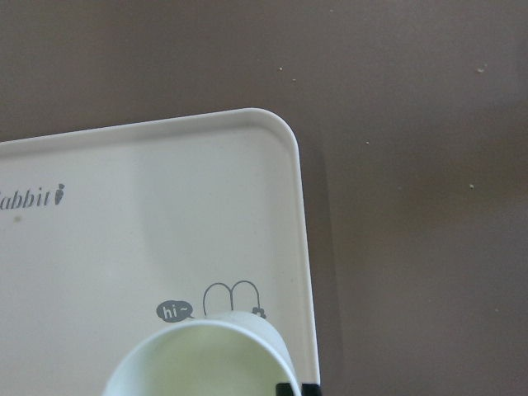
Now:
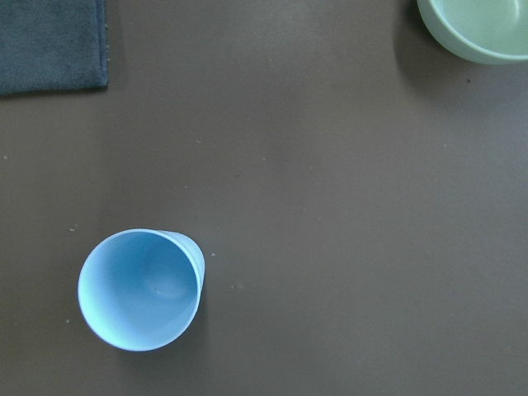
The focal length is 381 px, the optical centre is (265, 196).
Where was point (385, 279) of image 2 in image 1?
out of view
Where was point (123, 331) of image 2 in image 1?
out of view
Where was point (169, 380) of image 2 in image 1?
out of view
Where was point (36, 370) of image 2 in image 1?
[425, 248]
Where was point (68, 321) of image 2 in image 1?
[470, 187]
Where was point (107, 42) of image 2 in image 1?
out of view
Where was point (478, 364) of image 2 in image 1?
out of view
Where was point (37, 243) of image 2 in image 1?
[432, 89]
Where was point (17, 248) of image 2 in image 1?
[405, 95]
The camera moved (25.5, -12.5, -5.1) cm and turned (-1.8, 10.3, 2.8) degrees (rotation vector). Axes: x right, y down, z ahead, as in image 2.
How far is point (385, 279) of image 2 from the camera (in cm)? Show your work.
In image 1: out of view, so can't triangulate
Depth ~ 32.1 cm
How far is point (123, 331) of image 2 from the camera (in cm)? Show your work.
In image 1: out of view, so can't triangulate
Depth ~ 25.7 cm
